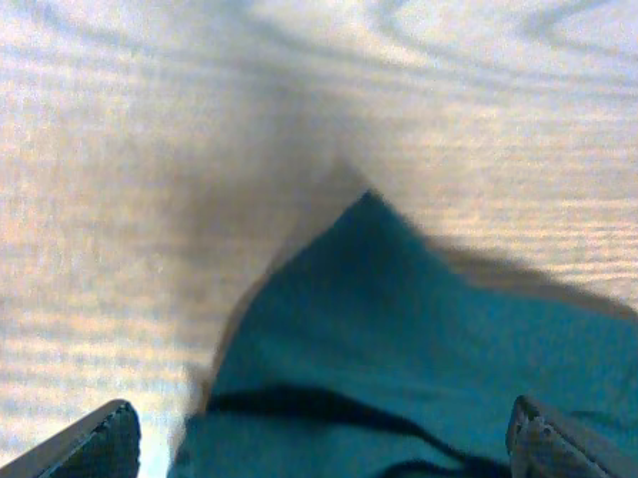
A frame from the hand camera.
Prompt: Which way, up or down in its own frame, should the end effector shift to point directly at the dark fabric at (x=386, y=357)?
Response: down

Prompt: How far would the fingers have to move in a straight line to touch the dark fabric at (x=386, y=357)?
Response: ~13.6cm

